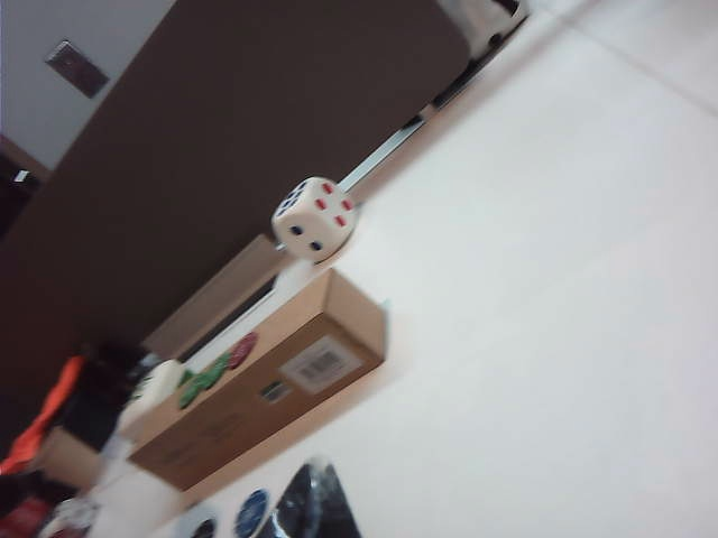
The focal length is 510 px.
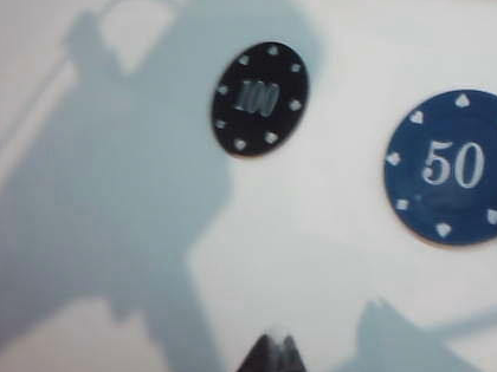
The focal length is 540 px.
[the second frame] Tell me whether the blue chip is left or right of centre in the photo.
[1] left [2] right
2
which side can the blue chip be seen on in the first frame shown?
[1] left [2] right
1
